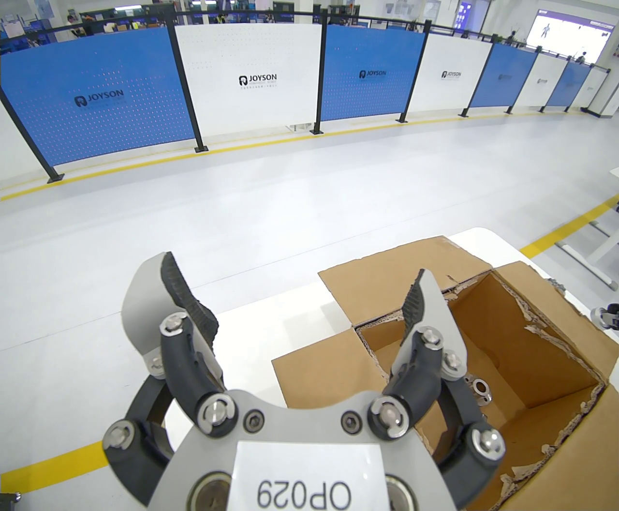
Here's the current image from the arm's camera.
**Check whether the distance from the camera to the surface at (208, 58) is below 4m.**
Yes

**How far back from the lens is the surface at (246, 356)? Tell me briefly.**
0.45m, roughly.

**I want the one farther from the camera, the surface at (227, 163) or the surface at (78, 413). Tell me briefly.**
That would be the surface at (227, 163).

**In terms of distance to the camera, which is greater: the surface at (270, 63) or the surface at (104, 398)? Tell me briefly.**
It would be the surface at (270, 63).

**What depth would a depth sensor at the camera report for the surface at (490, 22)? Tell me briefly.**
Somewhere near 3.55m.

**Taking depth into account, what's the distance between the surface at (490, 22) and the surface at (78, 413)? Tell me briefly.**
About 7.04m, straight-line.

**Quick check: how far is the surface at (104, 398) from the surface at (208, 58)? Tell me briefly.**
Around 2.59m, point to point.

